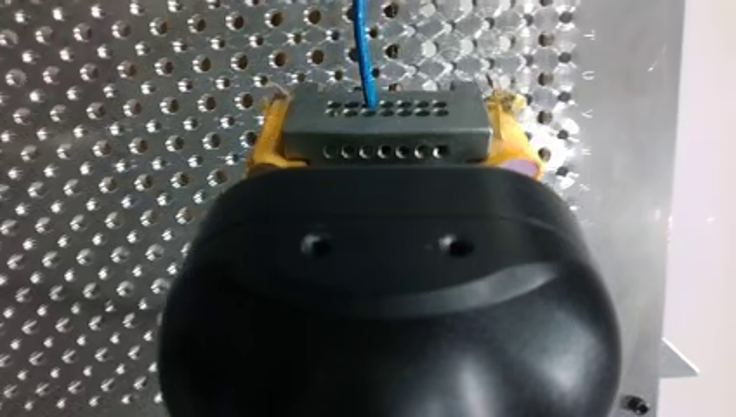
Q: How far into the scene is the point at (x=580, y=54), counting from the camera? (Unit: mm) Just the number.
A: 276
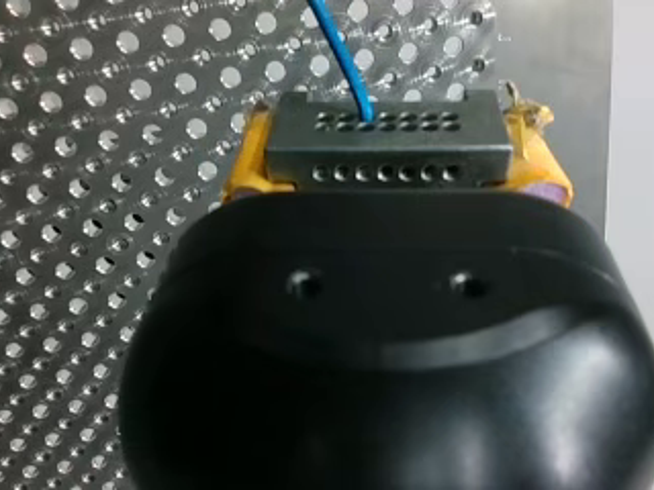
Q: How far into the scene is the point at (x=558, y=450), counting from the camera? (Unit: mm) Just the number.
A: 62
